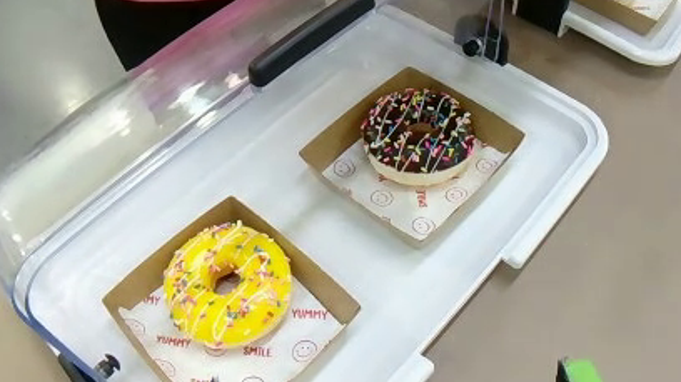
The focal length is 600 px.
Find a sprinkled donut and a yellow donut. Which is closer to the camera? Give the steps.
Sprinkled donut: pixel (416, 129), depth: about 48.7 cm
Yellow donut: pixel (234, 317), depth: about 40.1 cm
Comparison: 40.1 < 48.7
Answer: yellow donut
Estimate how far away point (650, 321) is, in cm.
43.3
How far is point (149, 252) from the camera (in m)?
0.465
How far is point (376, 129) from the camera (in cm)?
49.0
